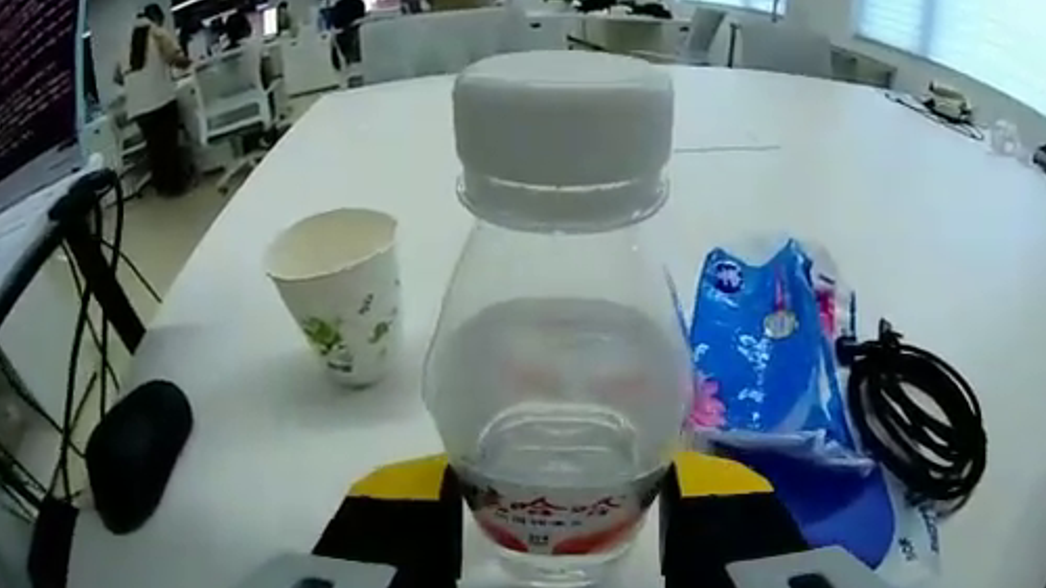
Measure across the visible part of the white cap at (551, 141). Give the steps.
Real span ≈ 2.9 cm
Opposite edges: (457, 141), (670, 141)
Span in pixels = 670 − 457 = 213 px
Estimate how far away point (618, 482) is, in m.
0.079
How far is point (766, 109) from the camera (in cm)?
73.0
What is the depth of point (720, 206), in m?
0.396
